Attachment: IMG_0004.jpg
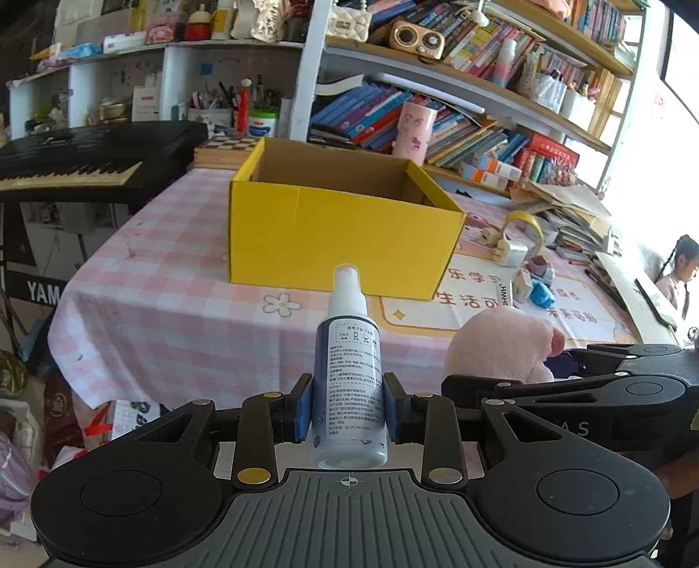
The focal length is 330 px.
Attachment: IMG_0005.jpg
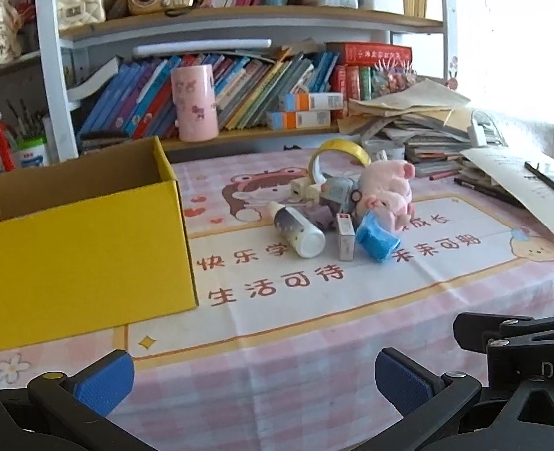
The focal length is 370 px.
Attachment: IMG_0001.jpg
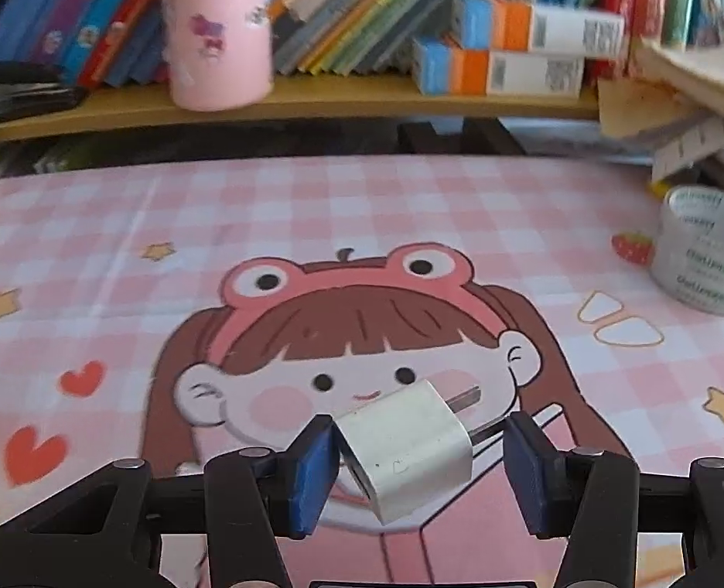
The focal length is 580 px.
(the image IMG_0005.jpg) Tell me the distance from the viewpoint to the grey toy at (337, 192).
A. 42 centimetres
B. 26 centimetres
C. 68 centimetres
A
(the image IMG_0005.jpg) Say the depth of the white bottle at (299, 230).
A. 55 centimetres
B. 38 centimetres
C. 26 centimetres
B
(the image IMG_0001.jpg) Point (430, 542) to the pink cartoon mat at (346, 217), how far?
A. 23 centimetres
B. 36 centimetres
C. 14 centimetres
A
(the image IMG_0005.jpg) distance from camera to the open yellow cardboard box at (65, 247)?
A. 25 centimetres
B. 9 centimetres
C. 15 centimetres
A
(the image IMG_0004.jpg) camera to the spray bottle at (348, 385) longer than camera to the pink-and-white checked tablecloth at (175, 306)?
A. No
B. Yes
A
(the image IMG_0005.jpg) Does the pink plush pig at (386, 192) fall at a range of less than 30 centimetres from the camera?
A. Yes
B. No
B
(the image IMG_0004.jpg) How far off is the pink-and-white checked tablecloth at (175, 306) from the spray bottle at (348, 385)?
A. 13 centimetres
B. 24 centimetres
B
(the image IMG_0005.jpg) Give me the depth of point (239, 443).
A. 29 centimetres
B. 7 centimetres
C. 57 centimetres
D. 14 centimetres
A
